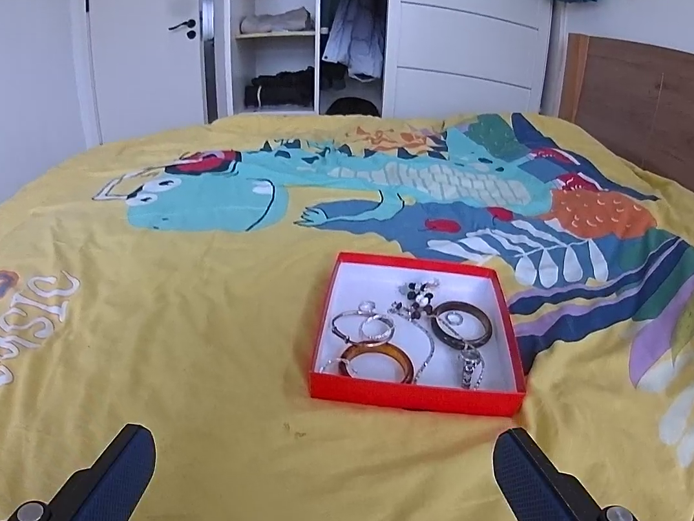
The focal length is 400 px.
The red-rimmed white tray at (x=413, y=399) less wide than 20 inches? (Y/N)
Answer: Y
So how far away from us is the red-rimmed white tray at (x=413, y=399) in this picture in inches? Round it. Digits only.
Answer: 14
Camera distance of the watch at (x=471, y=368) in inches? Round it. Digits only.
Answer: 15
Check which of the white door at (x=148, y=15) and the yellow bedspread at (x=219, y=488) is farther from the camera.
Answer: white door
